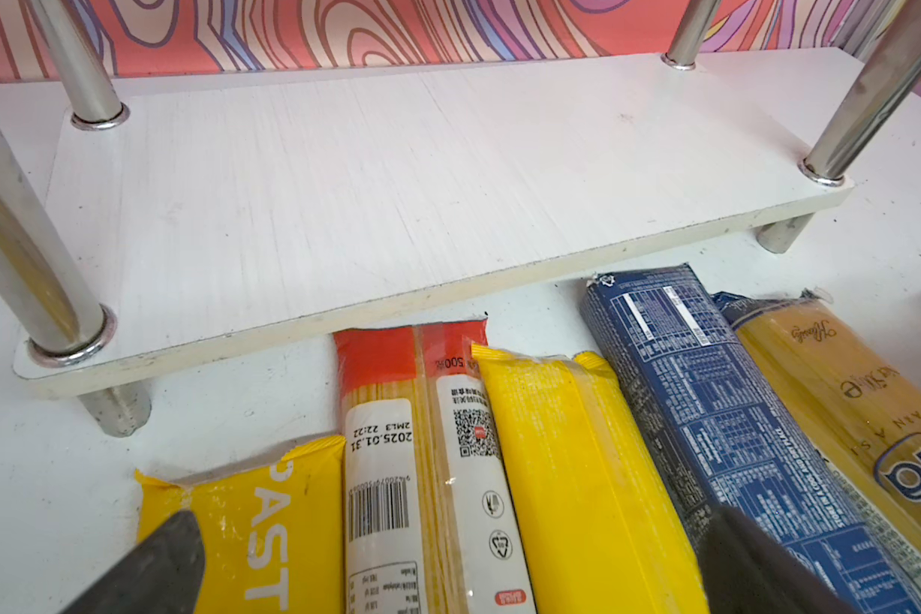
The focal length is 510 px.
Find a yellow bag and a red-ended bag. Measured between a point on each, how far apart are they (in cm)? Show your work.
Yellow bag: at (254, 555), depth: about 19.6 cm
Red-ended bag: at (425, 476), depth: about 22.4 cm
Difference across the image: about 6.7 cm
Depth difference = 22.4 - 19.6 = 2.8 cm
Straight-line distance = sqrt(difference across the image^2 + depth difference^2) = sqrt(6.7^2 + 2.8^2) = 7.3 cm
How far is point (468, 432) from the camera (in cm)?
24.1
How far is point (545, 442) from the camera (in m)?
0.24
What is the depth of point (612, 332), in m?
0.30
